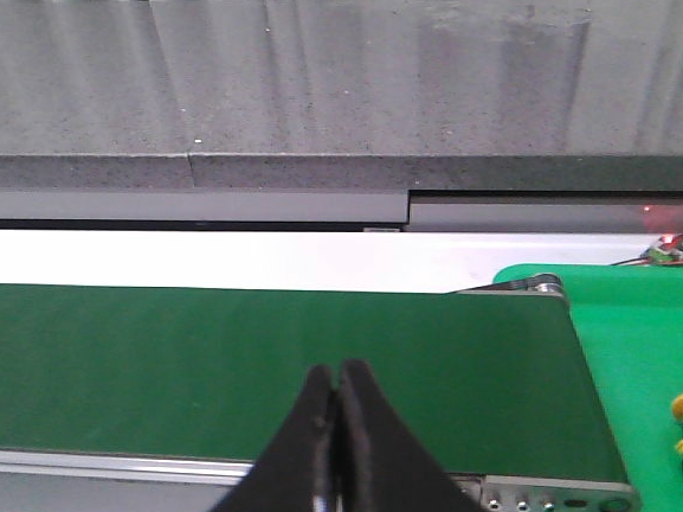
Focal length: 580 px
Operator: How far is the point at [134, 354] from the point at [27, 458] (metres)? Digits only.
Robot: 0.086
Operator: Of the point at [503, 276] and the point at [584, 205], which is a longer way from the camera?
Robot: point at [584, 205]
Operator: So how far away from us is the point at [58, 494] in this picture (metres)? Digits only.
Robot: 0.395
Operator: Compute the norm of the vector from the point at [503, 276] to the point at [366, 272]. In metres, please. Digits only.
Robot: 0.133
